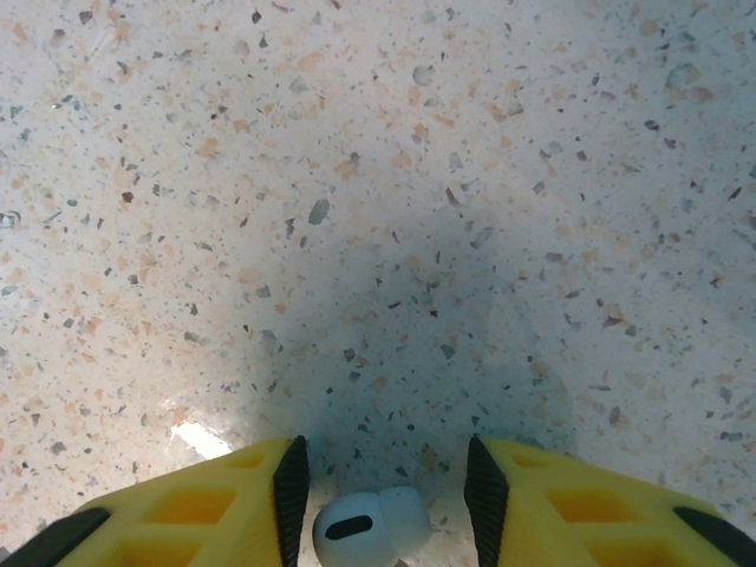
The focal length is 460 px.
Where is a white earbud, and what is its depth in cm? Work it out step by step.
Pixel: (369, 527)
Opposite edges: (314, 537), (429, 521)
Apparent size = sqrt((429 - 314)^2 + (537 - 521)^2) = 116 px
Real size: about 2.2 cm
Depth = focal length * real size / apparent size = 460 * 2.2 / 116 = 8.7 cm
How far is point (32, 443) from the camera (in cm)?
10.1
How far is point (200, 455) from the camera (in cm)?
9.8
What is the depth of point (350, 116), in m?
0.09
